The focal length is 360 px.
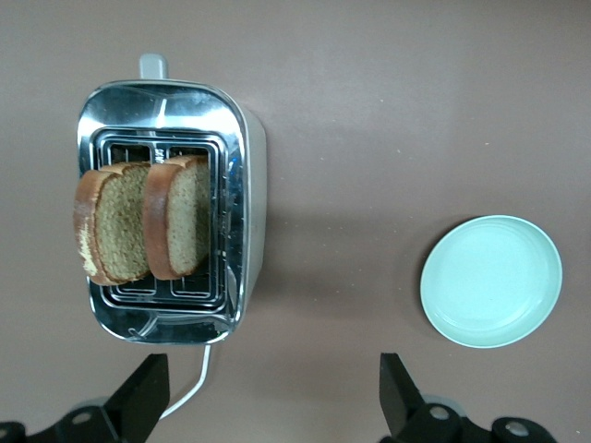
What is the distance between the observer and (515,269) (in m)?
0.51

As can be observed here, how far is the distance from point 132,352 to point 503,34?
69.1cm

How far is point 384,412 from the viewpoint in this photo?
144 mm

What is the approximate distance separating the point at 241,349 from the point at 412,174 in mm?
362

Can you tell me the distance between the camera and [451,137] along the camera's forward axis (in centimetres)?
48.4

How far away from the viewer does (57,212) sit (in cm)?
50.7

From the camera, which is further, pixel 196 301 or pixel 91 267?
pixel 196 301

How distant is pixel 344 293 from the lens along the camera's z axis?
1.740ft

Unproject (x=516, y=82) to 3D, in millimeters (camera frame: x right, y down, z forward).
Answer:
(288, -189, 469)

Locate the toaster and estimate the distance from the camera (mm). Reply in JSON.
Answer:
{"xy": [245, 232], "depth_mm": 332}

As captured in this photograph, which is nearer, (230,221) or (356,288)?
(230,221)

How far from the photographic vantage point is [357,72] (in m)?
0.47

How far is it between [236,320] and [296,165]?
0.23m

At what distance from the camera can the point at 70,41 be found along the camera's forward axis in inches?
18.21

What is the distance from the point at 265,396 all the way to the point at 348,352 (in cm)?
15.2

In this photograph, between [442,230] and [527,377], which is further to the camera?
[527,377]

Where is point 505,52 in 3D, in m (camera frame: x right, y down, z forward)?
(0.269, -0.226, 0.461)

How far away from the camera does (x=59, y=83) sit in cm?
47.3
